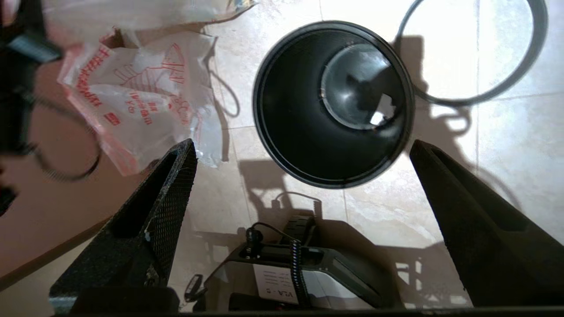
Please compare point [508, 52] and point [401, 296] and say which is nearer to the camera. Point [508, 52]
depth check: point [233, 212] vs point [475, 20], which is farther Point [233, 212]
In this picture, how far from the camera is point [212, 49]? 77 centimeters
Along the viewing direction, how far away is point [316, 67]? 64 centimeters
